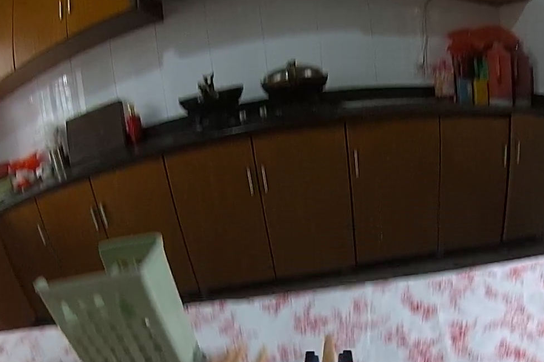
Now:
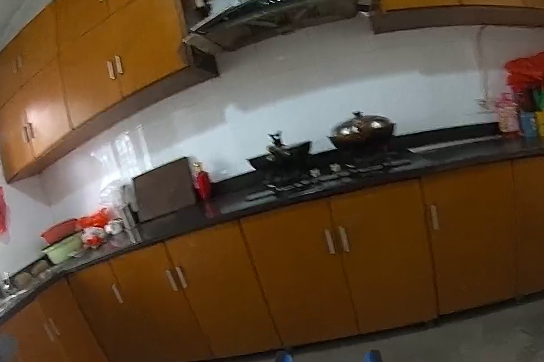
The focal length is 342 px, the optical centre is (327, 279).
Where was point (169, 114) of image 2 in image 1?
[110, 57]
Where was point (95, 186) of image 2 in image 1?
[30, 130]
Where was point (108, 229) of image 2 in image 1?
[38, 173]
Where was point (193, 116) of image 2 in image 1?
[132, 60]
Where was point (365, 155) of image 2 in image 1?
[294, 103]
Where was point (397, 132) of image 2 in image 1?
[330, 85]
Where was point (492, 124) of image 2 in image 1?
[427, 88]
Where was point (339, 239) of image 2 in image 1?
[260, 179]
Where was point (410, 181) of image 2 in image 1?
[335, 127]
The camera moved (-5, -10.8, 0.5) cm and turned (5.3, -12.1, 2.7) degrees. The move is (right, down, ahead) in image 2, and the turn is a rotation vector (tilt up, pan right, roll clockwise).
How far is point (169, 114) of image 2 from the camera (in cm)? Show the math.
In image 1: (110, 57)
Lens distortion: too large to triangulate
Estimated depth ~ 167.1 cm
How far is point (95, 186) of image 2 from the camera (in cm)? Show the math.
In image 1: (30, 130)
Lens distortion: too large to triangulate
Estimated depth ~ 184.9 cm
